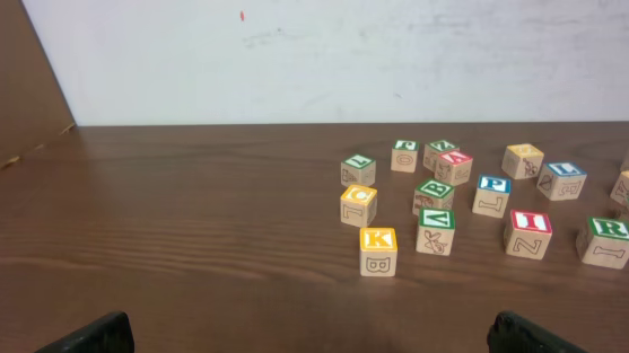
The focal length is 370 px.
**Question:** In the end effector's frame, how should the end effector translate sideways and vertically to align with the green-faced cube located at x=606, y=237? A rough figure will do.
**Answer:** Right 10 inches, then down 3 inches

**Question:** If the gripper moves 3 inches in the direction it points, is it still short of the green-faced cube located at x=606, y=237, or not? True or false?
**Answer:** True

